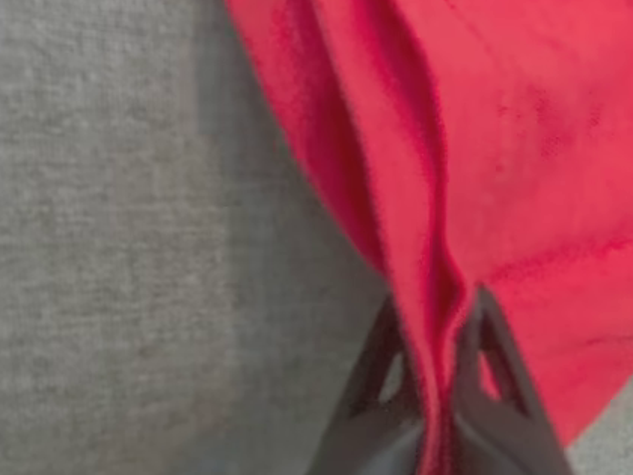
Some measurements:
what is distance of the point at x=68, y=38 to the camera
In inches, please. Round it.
It's about 4 inches away.
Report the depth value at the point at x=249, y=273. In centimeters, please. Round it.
Close to 11 centimeters.
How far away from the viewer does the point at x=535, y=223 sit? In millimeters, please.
Around 122 millimeters.
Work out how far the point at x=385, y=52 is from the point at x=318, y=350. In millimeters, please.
They're about 47 millimeters apart.
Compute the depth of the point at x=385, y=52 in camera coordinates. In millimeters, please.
It's 110 millimeters away.
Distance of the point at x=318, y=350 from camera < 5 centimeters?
No.
